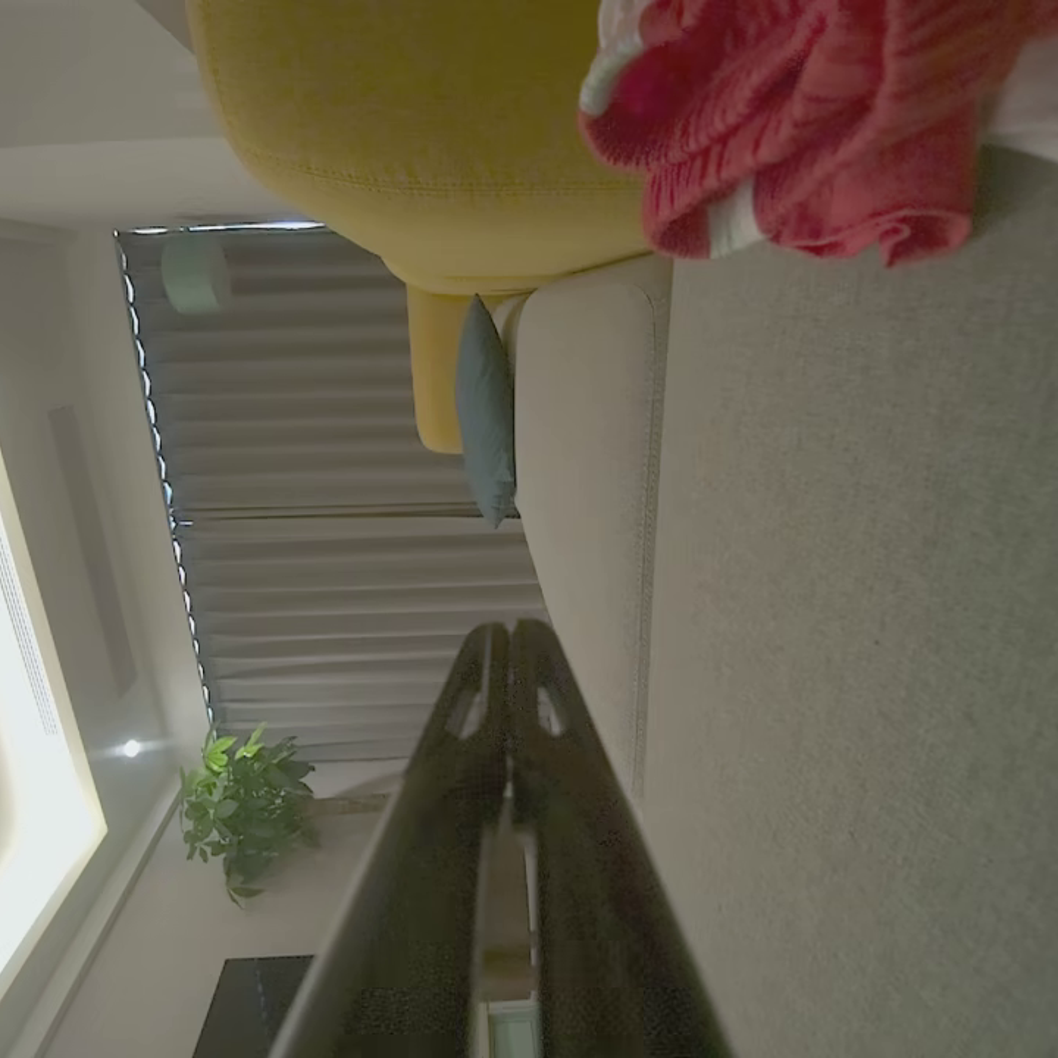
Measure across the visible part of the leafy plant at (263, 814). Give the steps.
Physical size: about 61.8 cm
Opposite edges: (181, 822), (308, 811)
Size in the image = sqrt((308 - 181)^2 + (822 - 811)^2) = 127 px
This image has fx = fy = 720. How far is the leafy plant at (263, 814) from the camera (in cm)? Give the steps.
Distance = focal length * physical size / size in the image = 720 * 61.8 / 127 = 350.4 cm
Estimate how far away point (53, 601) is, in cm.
322.0
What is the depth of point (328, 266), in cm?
354.6
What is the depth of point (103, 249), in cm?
334.0
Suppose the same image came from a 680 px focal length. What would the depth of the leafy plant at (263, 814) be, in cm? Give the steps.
Distance = focal length * physical size / size in the image = 680 * 61.8 / 127 = 330.9 cm
